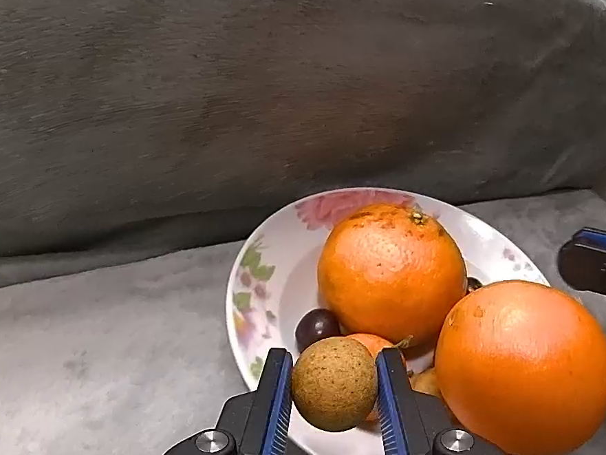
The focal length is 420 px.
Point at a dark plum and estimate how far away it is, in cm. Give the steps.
Location: (317, 325)
Edge pixels: (295, 336), (336, 318)
Apparent span = sqrt((336 - 295)^2 + (336 - 318)^2) = 45 px
Actual span: about 2.0 cm
Distance = focal length * actual span / apparent span = 420 * 2.0 / 45 = 18.7 cm
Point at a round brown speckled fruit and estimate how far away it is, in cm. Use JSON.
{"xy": [333, 383], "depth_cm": 10.6}
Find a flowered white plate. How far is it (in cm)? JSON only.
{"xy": [267, 235], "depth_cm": 21.5}
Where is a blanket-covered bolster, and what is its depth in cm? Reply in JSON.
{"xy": [205, 56], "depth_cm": 15.9}
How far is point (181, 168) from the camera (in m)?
0.19
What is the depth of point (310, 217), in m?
0.24
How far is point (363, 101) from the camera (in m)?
0.21
